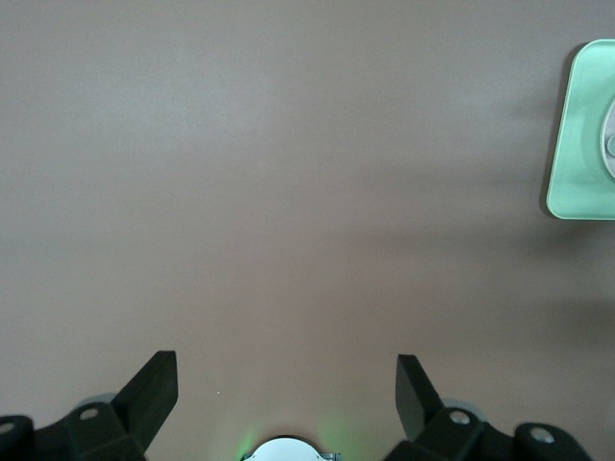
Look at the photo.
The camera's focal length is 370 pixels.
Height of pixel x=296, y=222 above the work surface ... 0.000 metres
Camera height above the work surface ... 0.602 metres
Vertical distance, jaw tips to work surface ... 0.458 metres
